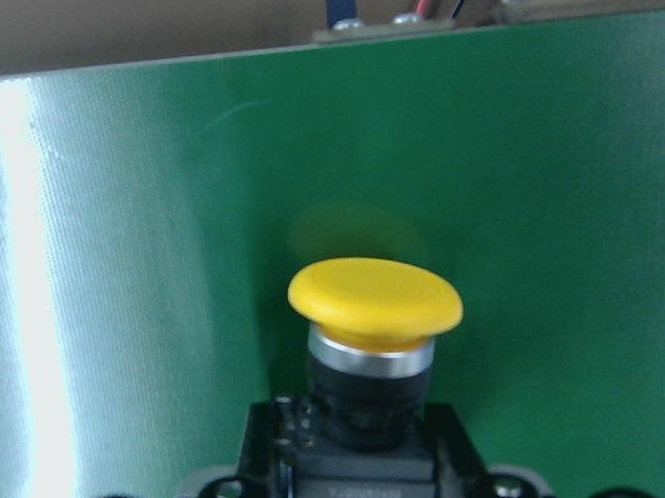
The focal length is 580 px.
How far into the scene is the point at [202, 178], counting from the camera?
A) 6 in B) 11 in
Answer:
A
How far into the scene is the point at [489, 70], counting from the camera?
A) 6 in B) 8 in
Answer:
A
How far into the scene is the point at [534, 282], counting from the camera?
A) 3 in B) 12 in C) 6 in
Answer:
C
How far into the scene is the point at [461, 55], counting from the camera?
A) 3 in B) 5 in
Answer:
B
How far into the scene is the point at [502, 262], counting from the camera?
A) 9 in B) 3 in C) 4 in D) 6 in
Answer:
D
How far into the scene is the point at [67, 270], counting from the camera?
A) 6 in B) 4 in
Answer:
A
Give the depth of the point at [33, 36] relative to the camera.
A) 8 in B) 2 in C) 15 in D) 4 in
Answer:
A
dist the point at [502, 262] to the point at [202, 178]?
A) 3 in B) 1 in C) 2 in
Answer:
A
